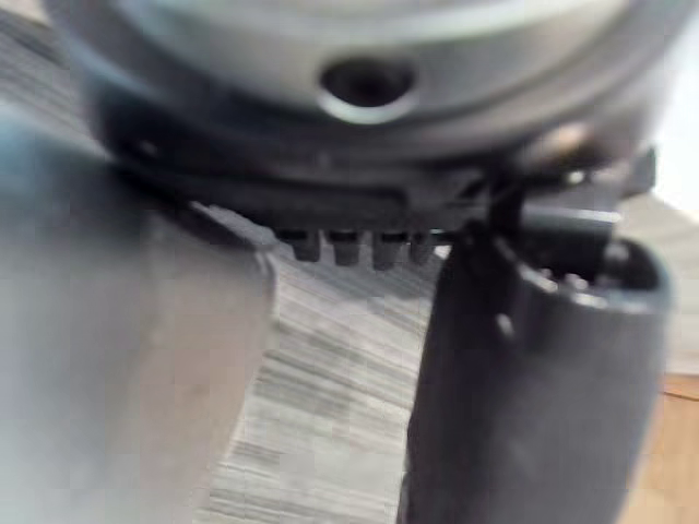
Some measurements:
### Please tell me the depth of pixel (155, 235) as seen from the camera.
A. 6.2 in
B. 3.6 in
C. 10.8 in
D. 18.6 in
B.

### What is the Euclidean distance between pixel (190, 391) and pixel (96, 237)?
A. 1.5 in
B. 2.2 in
B.

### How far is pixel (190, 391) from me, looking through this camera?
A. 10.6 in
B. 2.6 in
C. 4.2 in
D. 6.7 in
C.

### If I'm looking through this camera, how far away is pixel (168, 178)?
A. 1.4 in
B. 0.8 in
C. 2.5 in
C.

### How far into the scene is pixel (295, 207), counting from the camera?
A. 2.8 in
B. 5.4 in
A.

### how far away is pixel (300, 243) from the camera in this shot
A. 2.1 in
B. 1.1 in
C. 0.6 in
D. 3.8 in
D.

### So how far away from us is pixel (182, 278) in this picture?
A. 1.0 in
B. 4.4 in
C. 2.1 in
B.

